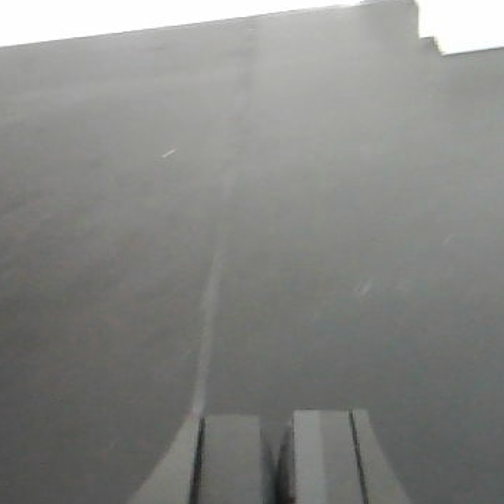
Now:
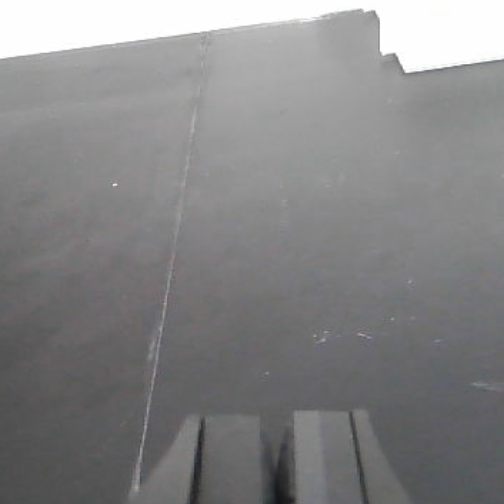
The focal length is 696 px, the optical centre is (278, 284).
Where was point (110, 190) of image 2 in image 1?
[165, 157]
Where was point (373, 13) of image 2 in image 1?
[412, 0]
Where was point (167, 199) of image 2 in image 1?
[218, 166]
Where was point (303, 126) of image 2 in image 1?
[345, 102]
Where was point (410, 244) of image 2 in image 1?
[446, 208]
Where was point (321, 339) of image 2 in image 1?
[363, 287]
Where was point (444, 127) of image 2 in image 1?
[481, 104]
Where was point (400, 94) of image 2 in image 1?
[438, 74]
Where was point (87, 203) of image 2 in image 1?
[144, 169]
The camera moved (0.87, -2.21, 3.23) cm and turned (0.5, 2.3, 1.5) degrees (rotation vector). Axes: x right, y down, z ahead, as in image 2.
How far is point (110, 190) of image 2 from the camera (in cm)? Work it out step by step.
Match in image 1: (165, 157)
Lens distortion: small
With the camera's turn undone = (165, 157) rotated by (-0.5, -2.3, -1.5) degrees = (133, 166)
Parallax in y = 166 - 190 = -24 px
Pixels from centre = 166 - 284 = -118 px
Depth = (focal length · move down - pixels from centre · move ahead) / parallax = (696 · (-2.21) - (-118) · 3.23) / (-24) = (-1538.16 - (-381.14)) / (-24) = -1157.02 / (-24) = 48.2 cm
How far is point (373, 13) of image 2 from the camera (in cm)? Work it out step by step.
Match in image 1: (412, 0)
Lens distortion: small
With the camera's turn undone = (412, 0) rotated by (-0.5, -2.3, -1.5) degrees = (376, 6)
Parallax in y = 6 - 13 = -7 px, too small to triangulate
Depth ≈ 74.0 cm
